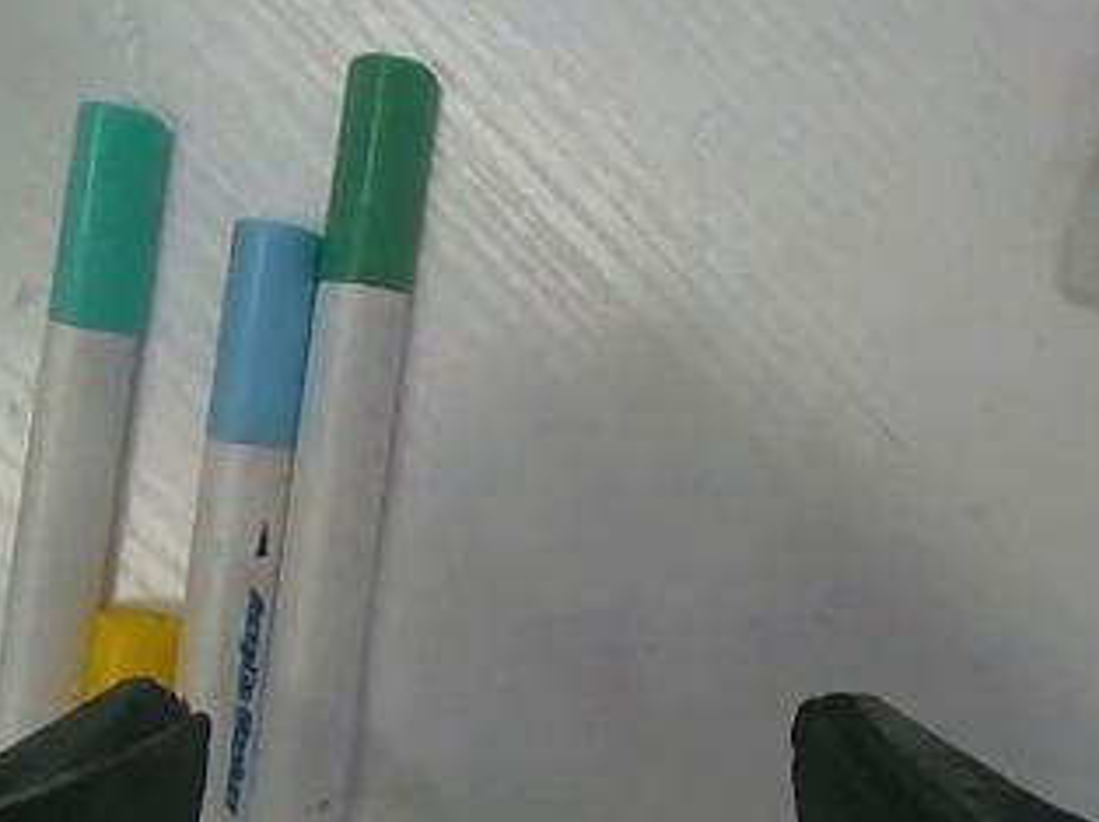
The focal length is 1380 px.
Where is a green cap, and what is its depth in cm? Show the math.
Position in the image: (379, 176)
Opposite edges: (366, 283), (397, 58)
Span in the image = √((397 − 366)² + (283 − 58)²) = 227 px
Real span ≈ 3.0 cm
Depth = focal length × real span / span in the image = 1380 × 3.0 / 227 = 18.2 cm
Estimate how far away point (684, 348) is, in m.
0.191
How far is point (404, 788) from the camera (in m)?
0.200
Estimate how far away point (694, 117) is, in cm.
18.7
